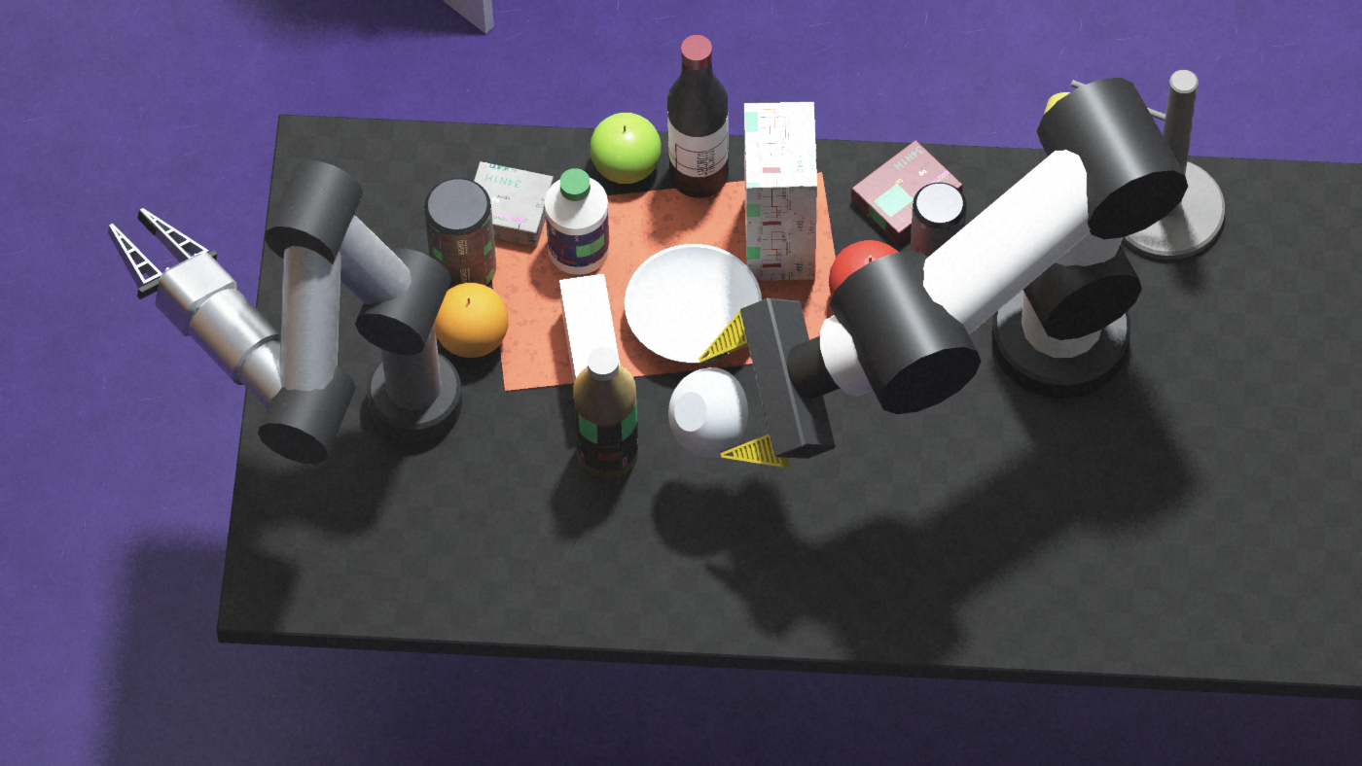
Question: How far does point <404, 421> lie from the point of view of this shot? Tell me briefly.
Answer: 4.96 metres.

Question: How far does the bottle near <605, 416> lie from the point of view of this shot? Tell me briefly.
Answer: 4.85 metres.

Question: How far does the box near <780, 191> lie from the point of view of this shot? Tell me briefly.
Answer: 4.92 metres.

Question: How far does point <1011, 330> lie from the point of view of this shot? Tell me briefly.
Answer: 5.00 metres.

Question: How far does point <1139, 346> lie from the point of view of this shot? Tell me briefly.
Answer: 5.03 metres.

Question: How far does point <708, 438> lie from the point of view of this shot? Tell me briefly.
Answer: 4.84 metres.

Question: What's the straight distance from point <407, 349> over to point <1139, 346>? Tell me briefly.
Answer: Straight line: 0.74 metres.

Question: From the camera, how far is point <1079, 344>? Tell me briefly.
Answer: I'd say 4.97 metres.

